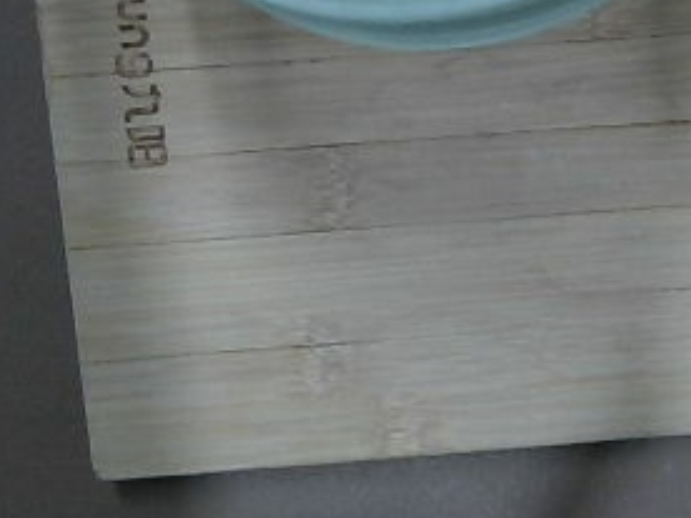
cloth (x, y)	not visible
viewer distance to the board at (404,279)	31 cm
